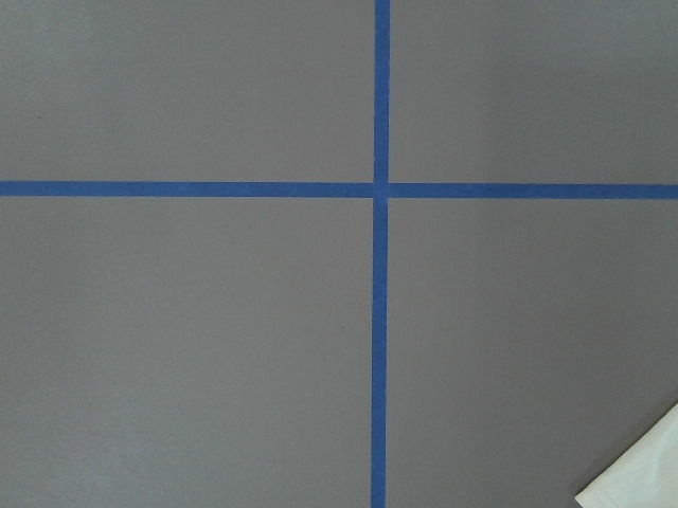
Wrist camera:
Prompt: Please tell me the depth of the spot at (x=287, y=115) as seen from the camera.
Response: 32.4cm

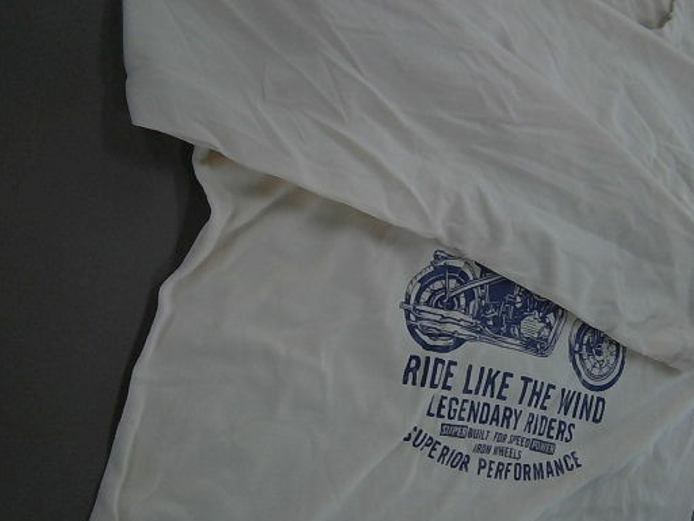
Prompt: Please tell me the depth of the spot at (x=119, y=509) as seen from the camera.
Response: 28.1cm

